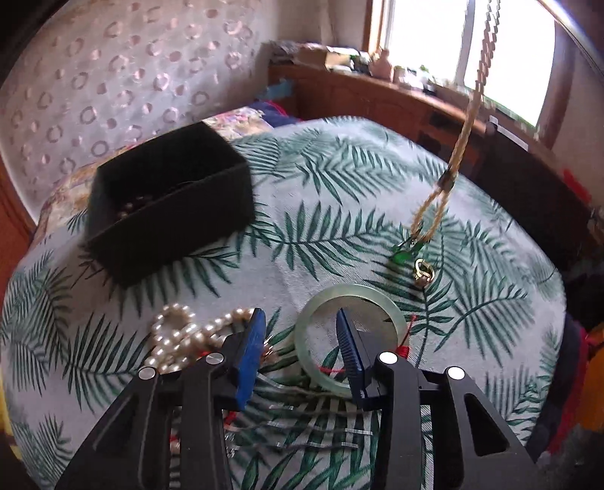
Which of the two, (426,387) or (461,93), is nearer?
(426,387)

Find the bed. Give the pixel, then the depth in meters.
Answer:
(310, 241), 0.179 meters

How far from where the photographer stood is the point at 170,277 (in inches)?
6.00

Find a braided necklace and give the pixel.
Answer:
(466,124)

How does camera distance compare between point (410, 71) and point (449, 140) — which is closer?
point (449, 140)

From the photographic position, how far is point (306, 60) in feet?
4.287

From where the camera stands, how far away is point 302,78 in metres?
1.425

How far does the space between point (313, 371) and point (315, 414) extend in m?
0.026

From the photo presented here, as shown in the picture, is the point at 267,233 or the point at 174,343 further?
the point at 267,233

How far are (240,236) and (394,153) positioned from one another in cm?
24.8

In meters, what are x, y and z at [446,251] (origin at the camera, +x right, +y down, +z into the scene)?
(0.131, -0.005, 0.182)

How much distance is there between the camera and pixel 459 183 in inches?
10.07

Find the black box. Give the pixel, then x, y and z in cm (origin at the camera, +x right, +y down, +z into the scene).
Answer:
(170,203), at (-8.2, -3.3, 12.6)

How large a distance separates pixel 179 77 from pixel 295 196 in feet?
6.409

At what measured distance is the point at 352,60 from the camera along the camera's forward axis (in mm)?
1256

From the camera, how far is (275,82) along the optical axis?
1.663 metres

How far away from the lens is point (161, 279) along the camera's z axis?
15.1cm

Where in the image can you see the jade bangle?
(301, 335)

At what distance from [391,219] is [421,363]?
0.425 ft

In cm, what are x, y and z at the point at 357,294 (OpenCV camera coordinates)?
(3.8, 2.6, 15.3)

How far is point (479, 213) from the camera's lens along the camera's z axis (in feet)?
0.732
